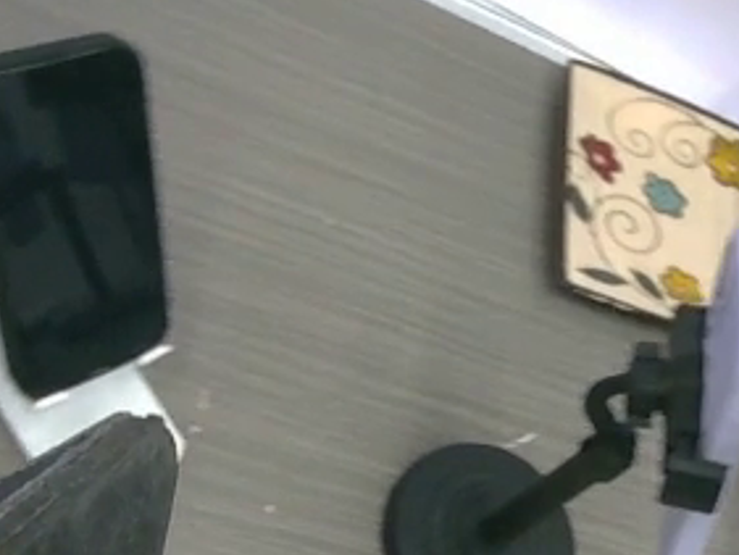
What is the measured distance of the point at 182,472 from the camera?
525 mm

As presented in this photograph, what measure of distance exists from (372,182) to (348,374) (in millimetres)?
138

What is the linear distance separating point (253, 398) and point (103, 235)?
5.77 inches

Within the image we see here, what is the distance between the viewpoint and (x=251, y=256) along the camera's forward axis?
1.981ft

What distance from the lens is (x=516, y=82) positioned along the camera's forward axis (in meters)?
0.76

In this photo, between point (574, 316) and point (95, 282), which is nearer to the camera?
point (95, 282)

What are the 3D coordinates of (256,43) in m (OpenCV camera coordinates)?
(-0.071, -0.151, 0.688)

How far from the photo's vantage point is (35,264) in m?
0.43

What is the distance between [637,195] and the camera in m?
0.73

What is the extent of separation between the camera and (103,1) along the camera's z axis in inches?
26.04

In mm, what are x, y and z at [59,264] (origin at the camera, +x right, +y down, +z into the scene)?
(-125, -5, 438)

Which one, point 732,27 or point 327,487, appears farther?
point 732,27

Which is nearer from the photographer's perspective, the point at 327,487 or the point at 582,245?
the point at 327,487

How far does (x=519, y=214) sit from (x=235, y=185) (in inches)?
7.61

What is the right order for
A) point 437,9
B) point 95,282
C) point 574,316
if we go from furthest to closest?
point 437,9, point 574,316, point 95,282

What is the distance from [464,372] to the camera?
61.4 cm

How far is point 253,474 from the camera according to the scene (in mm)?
536

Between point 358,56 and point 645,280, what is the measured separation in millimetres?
248

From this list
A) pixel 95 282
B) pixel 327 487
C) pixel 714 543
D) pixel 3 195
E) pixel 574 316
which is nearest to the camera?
pixel 3 195

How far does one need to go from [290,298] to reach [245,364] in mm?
51

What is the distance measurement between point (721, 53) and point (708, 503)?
53.4 cm

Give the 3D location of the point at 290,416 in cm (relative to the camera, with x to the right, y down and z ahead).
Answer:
(-4.1, 7.5, 56.0)

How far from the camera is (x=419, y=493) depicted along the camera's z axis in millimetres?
546
